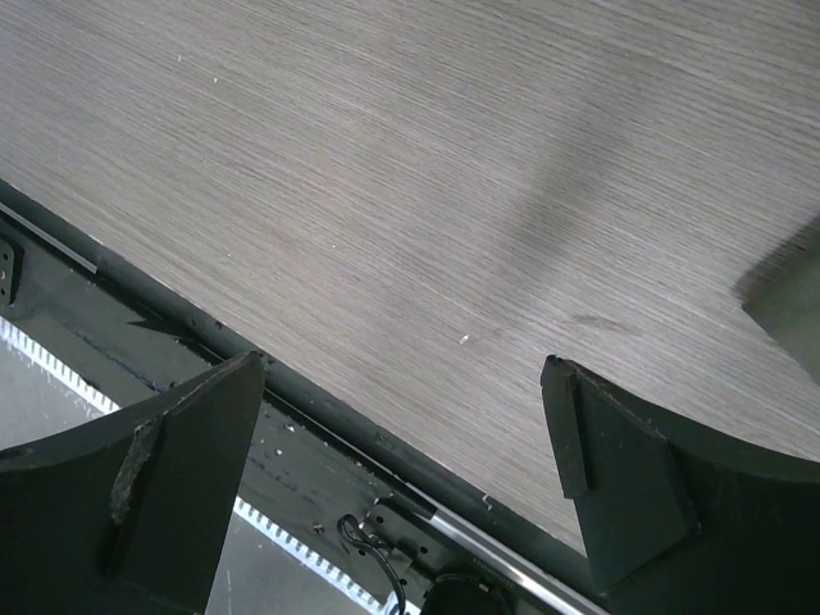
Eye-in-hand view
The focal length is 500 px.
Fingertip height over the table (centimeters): 18
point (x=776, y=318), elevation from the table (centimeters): 4
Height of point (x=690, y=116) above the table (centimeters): 0
